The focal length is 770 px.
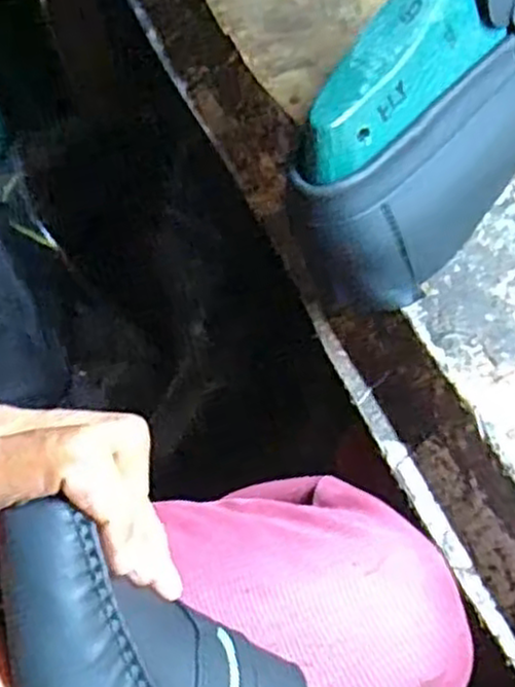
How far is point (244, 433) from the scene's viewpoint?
29.90 inches

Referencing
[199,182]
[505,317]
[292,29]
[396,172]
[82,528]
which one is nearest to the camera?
[82,528]

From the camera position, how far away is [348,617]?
0.361 m

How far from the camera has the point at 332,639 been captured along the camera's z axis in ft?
1.174

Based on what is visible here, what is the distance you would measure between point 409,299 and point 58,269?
0.530 meters

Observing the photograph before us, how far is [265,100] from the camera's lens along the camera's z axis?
0.477 metres

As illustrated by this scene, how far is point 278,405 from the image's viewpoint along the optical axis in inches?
29.38

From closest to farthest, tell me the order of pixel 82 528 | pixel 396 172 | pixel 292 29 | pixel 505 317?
pixel 82 528 → pixel 396 172 → pixel 505 317 → pixel 292 29

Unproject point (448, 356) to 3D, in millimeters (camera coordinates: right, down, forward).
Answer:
(97, 7, 386)

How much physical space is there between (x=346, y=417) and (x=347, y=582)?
0.370 m

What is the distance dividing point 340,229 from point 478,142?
9.4 cm

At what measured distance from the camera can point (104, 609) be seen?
25.5 cm

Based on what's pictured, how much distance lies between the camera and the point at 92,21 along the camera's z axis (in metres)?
0.793

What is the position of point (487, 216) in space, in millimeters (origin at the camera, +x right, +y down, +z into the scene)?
(128, -71, 421)

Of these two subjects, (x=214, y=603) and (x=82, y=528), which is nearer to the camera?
(x=82, y=528)

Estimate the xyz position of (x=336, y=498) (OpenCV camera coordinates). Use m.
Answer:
(0.045, 0.087, 0.432)

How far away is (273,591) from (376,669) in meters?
0.059

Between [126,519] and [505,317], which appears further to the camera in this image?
[505,317]

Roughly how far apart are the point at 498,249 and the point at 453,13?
0.124 meters

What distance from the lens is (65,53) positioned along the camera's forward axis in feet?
2.709

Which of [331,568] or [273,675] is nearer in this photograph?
[273,675]

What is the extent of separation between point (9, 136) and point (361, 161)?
0.643 metres

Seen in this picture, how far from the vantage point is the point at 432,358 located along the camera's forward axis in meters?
0.389
